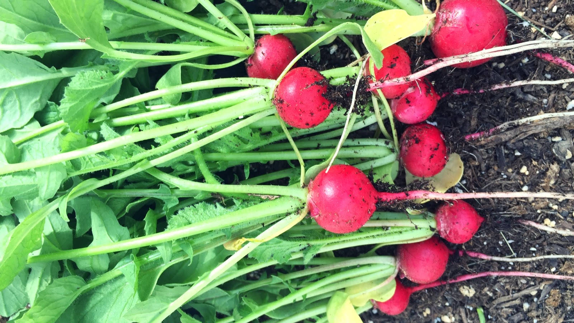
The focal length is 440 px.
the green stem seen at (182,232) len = 12.0 centimeters
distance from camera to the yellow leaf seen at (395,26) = 17.7 centimeters
